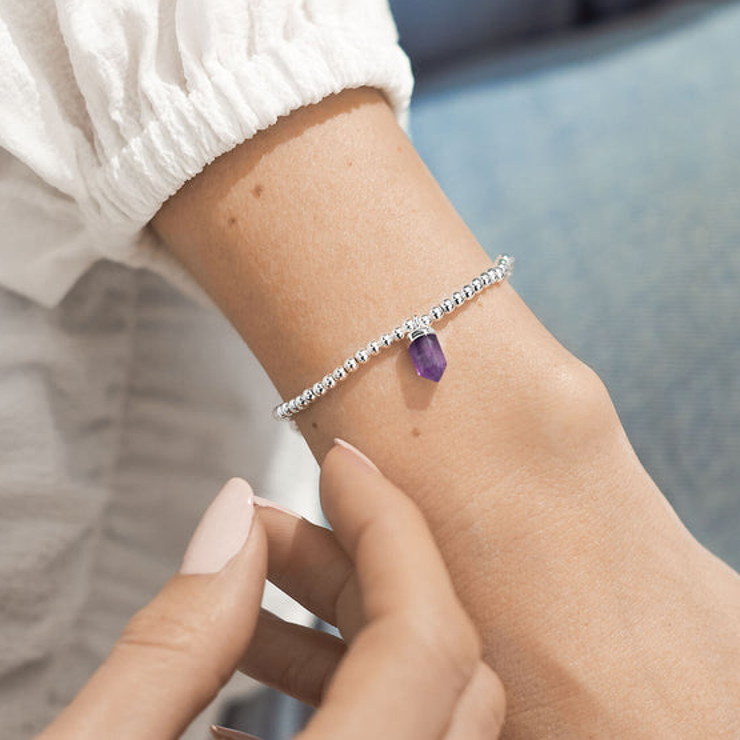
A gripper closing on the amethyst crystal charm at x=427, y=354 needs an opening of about 0.6 centimetres.
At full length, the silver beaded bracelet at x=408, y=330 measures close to 5.6 centimetres.
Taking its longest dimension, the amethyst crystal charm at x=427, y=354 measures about 1.1 centimetres.
